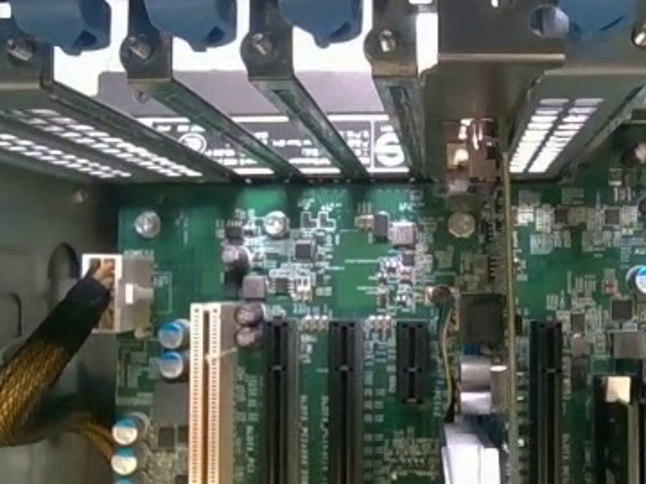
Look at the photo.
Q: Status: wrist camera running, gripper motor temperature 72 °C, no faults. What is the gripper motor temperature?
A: The gripper motor temperature is 72 °C.
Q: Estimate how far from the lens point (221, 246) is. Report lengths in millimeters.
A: About 231mm
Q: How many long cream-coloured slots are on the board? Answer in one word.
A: One
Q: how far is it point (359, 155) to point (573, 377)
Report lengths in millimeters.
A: About 94mm
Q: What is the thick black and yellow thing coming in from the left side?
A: A sleeved cable
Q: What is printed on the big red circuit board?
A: The circuit board is green, not red, and it has small white markings printed on it.
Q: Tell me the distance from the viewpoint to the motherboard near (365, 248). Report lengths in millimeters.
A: About 223mm
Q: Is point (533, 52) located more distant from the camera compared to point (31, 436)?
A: Nope
